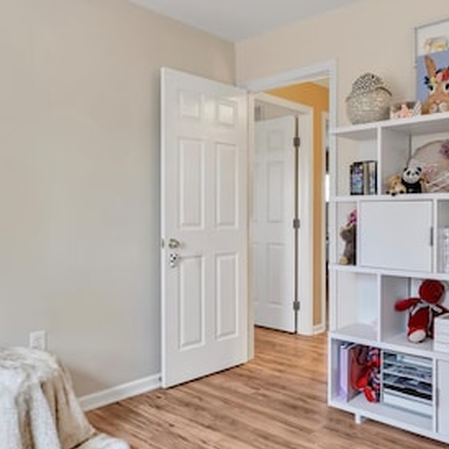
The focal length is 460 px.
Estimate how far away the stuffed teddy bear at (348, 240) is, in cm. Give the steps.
Edges: (351, 210), (350, 265)
Actual size ~ 31.5 cm
Size in pixels = sqrt((351 - 350)**2 + (265 - 210)**2) = 55 px
Distance = focal length * actual size / size in pixels = 460 * 31.5 / 55 = 263.5 cm
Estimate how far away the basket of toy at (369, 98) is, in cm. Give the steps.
Edges: (369, 72), (369, 123)
Actual size ~ 26.8 cm
Size in pixels = 123 - 72 = 51 px
Distance = focal length * actual size / size in pixels = 460 * 26.8 / 51 = 241.7 cm
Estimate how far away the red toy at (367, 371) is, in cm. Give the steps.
Edges: (368, 347), (368, 401)
Actual size ~ 30.4 cm
Size in pixels = 401 - 347 = 54 px
Distance = focal length * actual size / size in pixels = 460 * 30.4 / 54 = 259.0 cm
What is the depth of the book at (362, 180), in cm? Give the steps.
Edges: (362, 160), (362, 195)
Actual size ~ 18.6 cm
Size in pixels = 195 - 160 = 35 px
Distance = focal length * actual size / size in pixels = 460 * 18.6 / 35 = 244.5 cm
